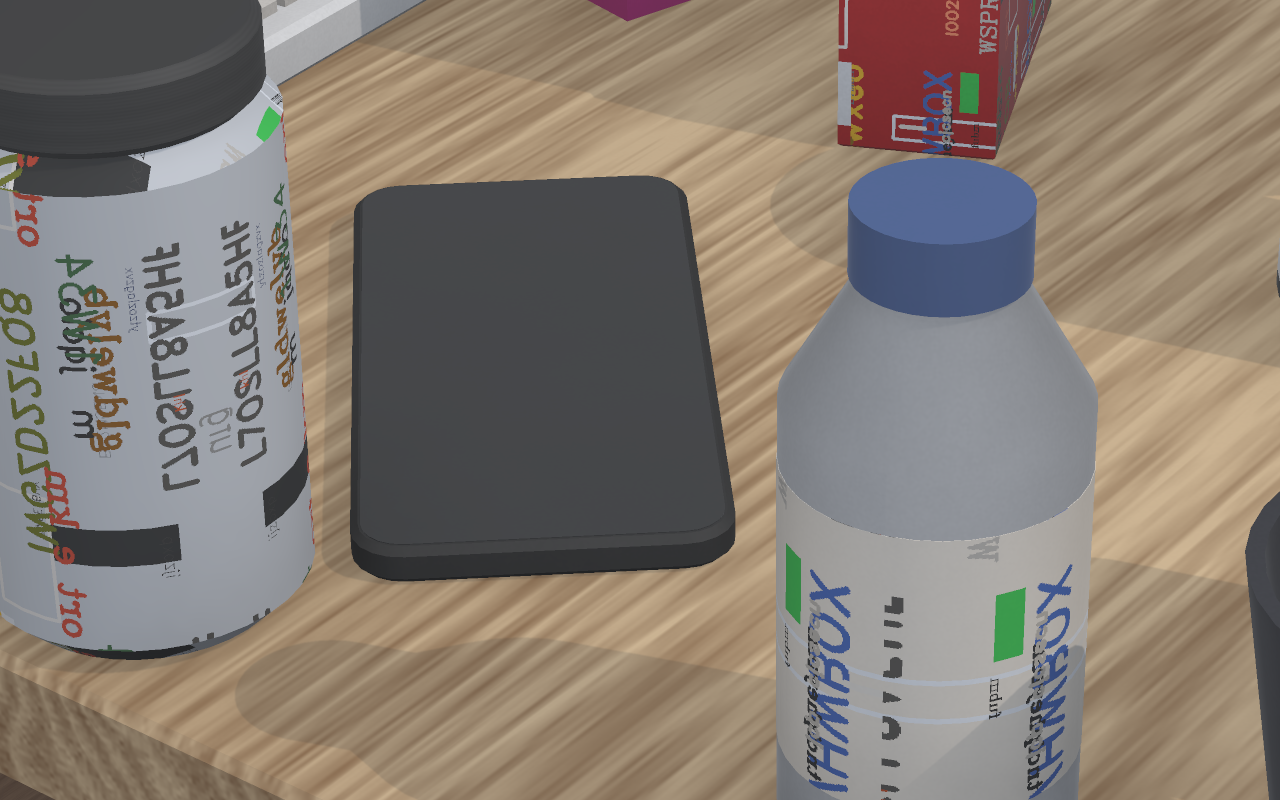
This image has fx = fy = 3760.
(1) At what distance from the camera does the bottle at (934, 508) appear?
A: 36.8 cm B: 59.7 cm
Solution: B
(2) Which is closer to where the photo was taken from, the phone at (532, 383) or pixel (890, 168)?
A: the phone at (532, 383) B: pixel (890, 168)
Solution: B
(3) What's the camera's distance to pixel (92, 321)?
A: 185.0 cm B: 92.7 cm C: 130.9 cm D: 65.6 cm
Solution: D
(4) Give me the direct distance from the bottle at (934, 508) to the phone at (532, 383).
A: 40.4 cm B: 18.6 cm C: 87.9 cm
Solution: B
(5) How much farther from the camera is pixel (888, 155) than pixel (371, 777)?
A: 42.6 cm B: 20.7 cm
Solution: B
